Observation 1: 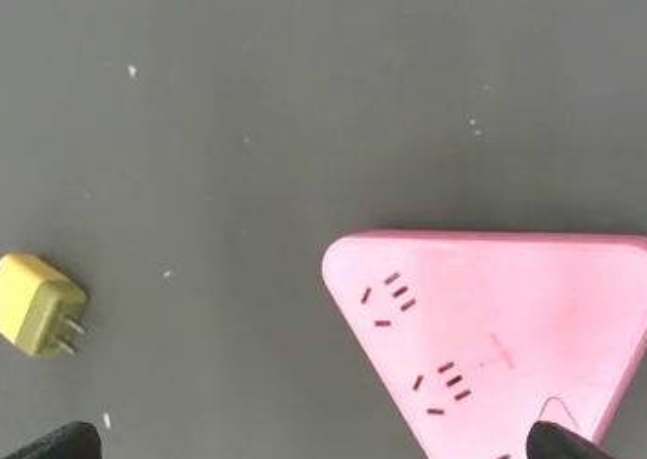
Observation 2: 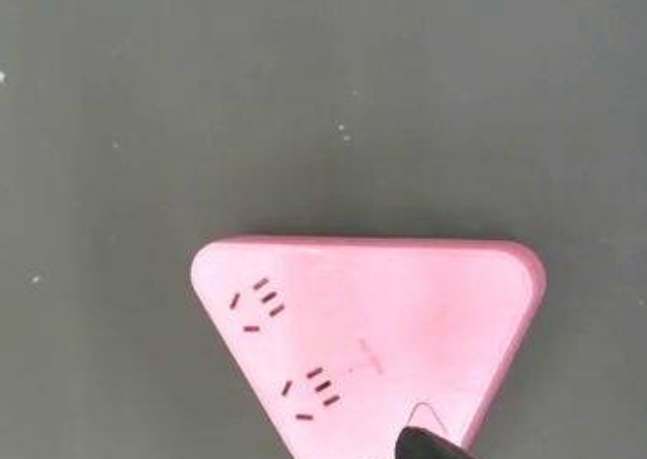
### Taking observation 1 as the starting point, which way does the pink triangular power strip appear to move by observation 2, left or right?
left

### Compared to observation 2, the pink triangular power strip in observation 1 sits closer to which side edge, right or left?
right

